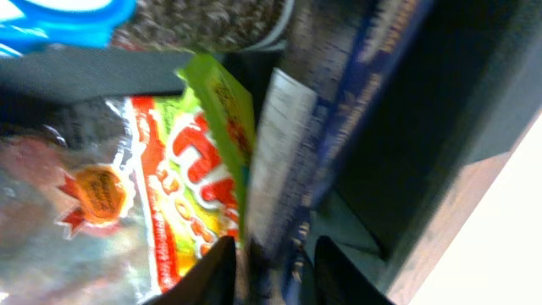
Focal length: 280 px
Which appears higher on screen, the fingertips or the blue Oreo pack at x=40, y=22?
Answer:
The blue Oreo pack at x=40, y=22
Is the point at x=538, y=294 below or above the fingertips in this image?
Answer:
Below
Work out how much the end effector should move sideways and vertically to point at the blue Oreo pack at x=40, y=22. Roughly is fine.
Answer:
40 mm to the left and 72 mm up
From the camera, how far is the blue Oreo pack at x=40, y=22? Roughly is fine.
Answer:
Roughly 48 mm
